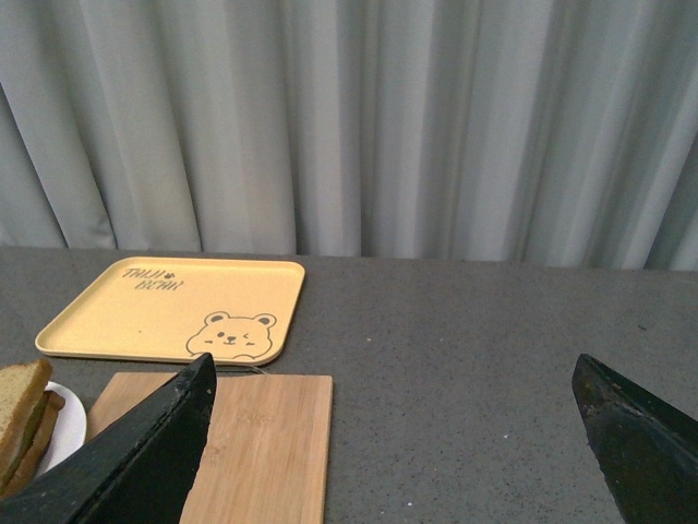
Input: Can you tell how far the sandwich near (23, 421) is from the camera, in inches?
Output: Around 14.0 inches
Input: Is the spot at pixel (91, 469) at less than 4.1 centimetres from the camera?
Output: No
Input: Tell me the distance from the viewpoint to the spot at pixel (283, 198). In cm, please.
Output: Around 69.3 centimetres
